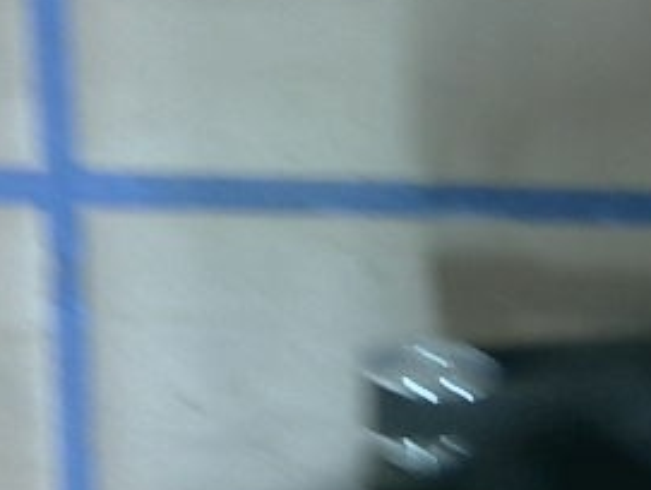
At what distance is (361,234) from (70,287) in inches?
3.27

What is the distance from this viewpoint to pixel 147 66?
1.016ft

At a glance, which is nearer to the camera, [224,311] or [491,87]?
[491,87]

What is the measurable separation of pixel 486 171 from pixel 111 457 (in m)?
0.14

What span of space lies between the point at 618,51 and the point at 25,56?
0.16 metres

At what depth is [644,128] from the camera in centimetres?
29.3

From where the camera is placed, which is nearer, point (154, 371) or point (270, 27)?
point (270, 27)

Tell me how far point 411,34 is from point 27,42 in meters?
0.10

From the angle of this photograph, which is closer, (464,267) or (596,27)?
(596,27)

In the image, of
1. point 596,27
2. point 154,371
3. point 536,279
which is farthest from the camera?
point 154,371

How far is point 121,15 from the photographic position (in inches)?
12.08

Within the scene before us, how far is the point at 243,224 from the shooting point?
318mm

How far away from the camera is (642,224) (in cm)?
30.1

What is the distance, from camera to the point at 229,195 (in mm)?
316

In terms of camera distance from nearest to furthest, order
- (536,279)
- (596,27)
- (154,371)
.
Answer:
1. (596,27)
2. (536,279)
3. (154,371)

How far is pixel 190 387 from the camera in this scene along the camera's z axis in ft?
1.09

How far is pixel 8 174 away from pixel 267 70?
7.7 centimetres

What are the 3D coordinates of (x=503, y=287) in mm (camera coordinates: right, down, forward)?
(50, 12, 311)

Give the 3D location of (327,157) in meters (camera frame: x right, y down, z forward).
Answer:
(0.001, -0.024, 0.309)

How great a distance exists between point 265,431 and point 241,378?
0.056 ft

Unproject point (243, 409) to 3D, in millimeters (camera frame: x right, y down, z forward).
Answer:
(-22, 47, 332)

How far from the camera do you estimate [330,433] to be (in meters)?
0.33

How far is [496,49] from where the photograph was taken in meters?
0.29
